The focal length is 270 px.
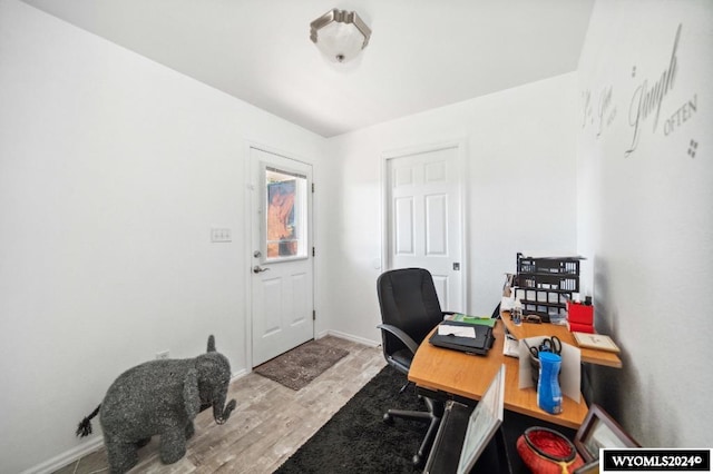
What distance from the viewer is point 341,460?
152cm

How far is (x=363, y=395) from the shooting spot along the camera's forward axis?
2.11 metres

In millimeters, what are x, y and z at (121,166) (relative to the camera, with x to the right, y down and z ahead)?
(-1572, -474, 1784)

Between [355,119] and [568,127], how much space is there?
75.2 inches

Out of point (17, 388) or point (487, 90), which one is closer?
point (17, 388)

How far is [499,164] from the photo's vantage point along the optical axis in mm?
2381

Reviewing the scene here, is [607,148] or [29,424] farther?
[29,424]

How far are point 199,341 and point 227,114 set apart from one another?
1976mm

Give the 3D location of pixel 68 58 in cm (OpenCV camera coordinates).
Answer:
(-170, -106, 157)

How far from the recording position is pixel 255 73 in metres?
2.08

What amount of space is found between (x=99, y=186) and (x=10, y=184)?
349 millimetres

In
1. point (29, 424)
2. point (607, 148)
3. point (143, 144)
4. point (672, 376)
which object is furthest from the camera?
point (143, 144)

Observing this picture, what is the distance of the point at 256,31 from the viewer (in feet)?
5.40

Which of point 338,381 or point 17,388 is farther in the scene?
point 338,381

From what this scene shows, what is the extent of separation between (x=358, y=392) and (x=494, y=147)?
7.95 ft

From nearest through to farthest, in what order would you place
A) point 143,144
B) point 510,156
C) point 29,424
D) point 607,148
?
point 607,148
point 29,424
point 143,144
point 510,156

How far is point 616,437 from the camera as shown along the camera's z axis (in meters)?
0.63

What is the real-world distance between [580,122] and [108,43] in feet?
10.6

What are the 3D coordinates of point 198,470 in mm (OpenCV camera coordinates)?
(-881, 1305, 1488)

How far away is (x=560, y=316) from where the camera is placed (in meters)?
1.44

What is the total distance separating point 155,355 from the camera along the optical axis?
6.31 feet

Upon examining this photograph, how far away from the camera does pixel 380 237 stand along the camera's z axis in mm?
3012

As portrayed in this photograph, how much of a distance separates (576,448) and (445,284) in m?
2.00
